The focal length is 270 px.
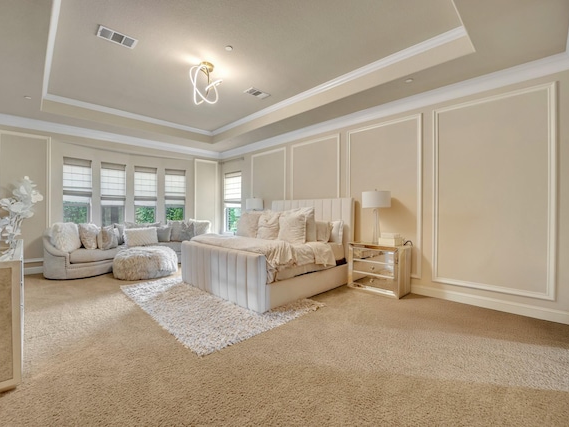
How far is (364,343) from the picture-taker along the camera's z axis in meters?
2.26

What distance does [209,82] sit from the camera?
330 cm

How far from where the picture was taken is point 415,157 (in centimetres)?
366

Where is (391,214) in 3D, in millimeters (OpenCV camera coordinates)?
(1489, 14, 3876)

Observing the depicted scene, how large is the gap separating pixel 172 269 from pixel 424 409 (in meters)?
3.93

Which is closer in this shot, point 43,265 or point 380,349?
point 380,349

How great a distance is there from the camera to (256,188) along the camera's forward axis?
5.92 m

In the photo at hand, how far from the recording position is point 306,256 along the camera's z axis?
3.32 metres

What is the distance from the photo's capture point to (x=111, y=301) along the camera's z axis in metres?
3.12

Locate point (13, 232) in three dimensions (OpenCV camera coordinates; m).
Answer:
(-3.19, 0.22, 3.01)

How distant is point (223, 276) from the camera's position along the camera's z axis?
3.20 meters

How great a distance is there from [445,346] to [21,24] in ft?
14.0

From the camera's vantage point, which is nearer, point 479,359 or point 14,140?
point 479,359

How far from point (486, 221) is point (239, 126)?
4139mm

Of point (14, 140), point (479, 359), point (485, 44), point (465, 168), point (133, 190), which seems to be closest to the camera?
point (479, 359)

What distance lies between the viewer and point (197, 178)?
21.4ft

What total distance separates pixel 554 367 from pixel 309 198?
11.6 ft

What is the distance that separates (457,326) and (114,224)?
559cm

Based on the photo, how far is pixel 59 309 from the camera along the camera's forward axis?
111 inches

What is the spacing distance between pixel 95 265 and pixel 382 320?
4.37 meters

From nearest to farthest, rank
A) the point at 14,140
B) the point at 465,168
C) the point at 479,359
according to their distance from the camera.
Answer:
1. the point at 479,359
2. the point at 465,168
3. the point at 14,140

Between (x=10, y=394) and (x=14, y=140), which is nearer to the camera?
(x=10, y=394)

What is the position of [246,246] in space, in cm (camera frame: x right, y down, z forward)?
(-45, 38, 312)
